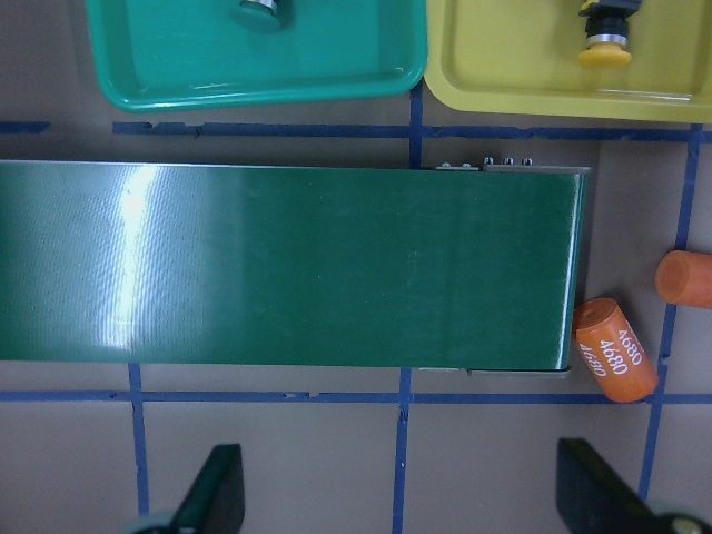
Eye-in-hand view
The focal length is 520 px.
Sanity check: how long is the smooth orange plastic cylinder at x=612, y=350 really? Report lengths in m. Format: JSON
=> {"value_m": 0.091}
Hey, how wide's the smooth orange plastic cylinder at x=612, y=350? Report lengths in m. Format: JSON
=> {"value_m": 0.045}
